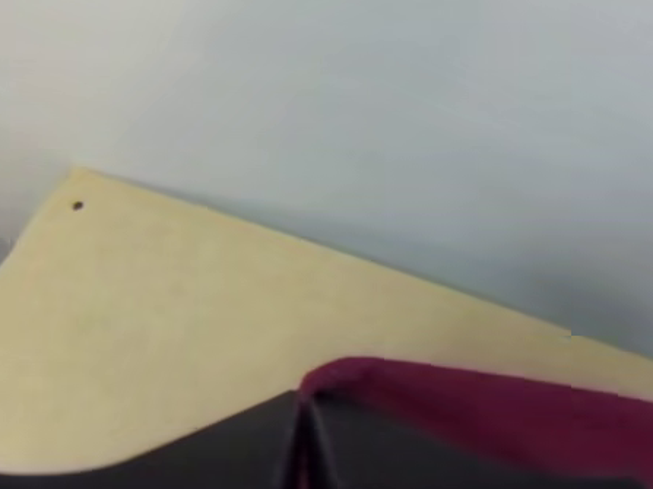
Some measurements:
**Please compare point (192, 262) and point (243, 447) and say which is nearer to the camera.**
Point (243, 447)

